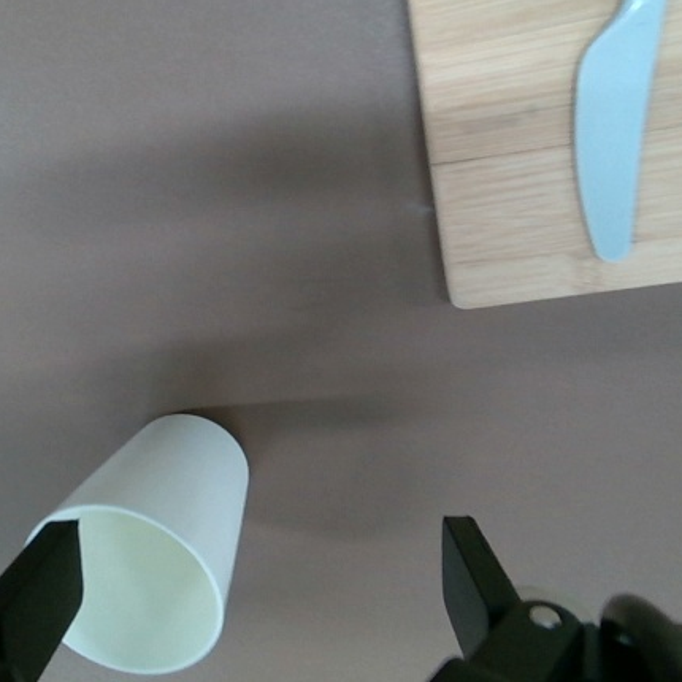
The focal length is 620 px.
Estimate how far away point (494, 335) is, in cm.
24.9
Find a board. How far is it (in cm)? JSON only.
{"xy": [505, 159], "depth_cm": 21.4}
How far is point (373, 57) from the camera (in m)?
0.221
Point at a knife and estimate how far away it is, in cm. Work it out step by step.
Location: (616, 95)
Edges: (577, 79), (649, 91)
Apparent size = sqrt((649 - 577)^2 + (91 - 79)^2) = 73 px
Physical size: about 2.4 cm
Depth = focal length * physical size / apparent size = 620 * 2.4 / 73 = 20.4 cm
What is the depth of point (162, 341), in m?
0.273
